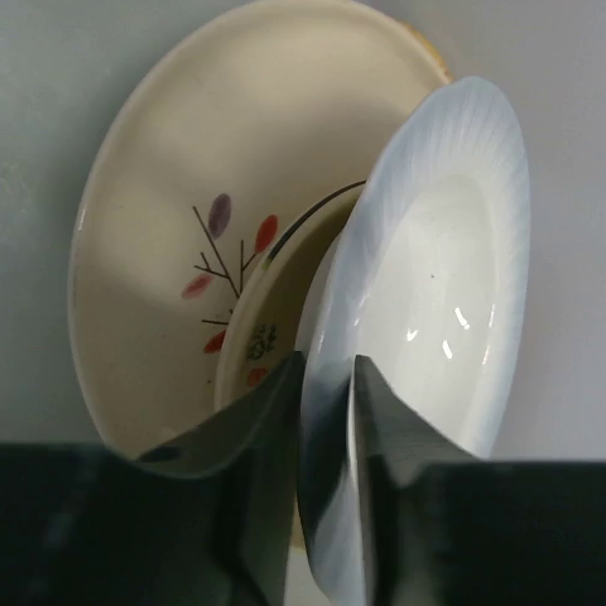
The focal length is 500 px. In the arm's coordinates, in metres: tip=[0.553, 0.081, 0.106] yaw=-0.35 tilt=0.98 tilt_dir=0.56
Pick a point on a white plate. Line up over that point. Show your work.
White plate: at (273, 110)
Going straight down, the gripper lands at: (269, 344)
Offset right in the image ≈ 0.007 m
Offset up in the image ≈ 0.080 m
Image right, in the arm's axes = (cos(yaw), sin(yaw)) = (cos(-0.35), sin(-0.35)) = (0.939, -0.343)
Image up, in the arm's axes = (-sin(yaw), cos(yaw)) = (0.343, 0.939)
Move = offset right * image right + offset up * image up = 0.007 * (0.939, -0.343) + 0.080 * (0.343, 0.939) = (0.034, 0.073) m
Target = tip + move = (0.553, 0.081) + (0.034, 0.073) = (0.587, 0.154) m
Length of the move = sqrt(0.034^2 + 0.073^2) = 0.081 m
Already lined up (within 0.02 m)? 0.081 >= 0.02, so no
